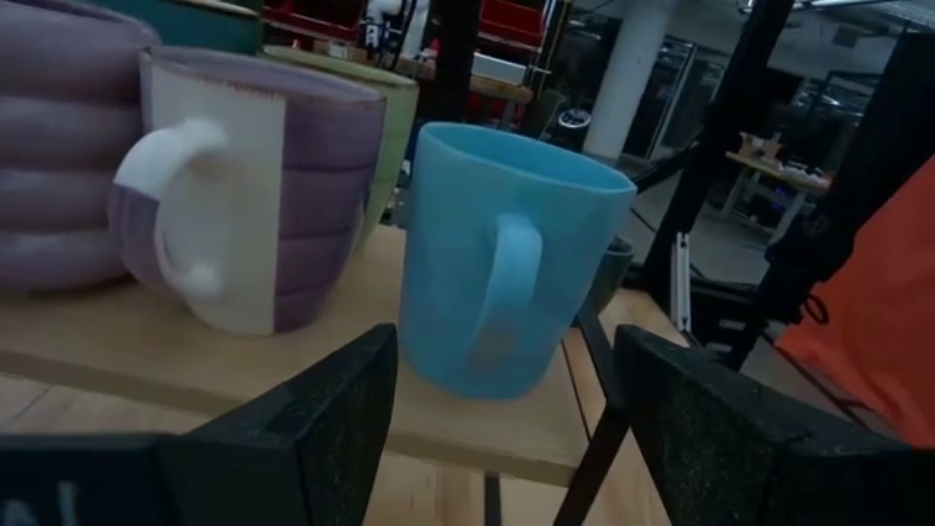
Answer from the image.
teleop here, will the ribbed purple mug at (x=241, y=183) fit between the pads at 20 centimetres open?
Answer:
Yes
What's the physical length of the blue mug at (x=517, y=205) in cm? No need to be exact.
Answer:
12
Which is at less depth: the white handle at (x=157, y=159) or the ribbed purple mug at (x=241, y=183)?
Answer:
white handle
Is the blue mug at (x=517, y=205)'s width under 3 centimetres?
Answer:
No
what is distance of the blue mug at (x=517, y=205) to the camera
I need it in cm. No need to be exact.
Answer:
15
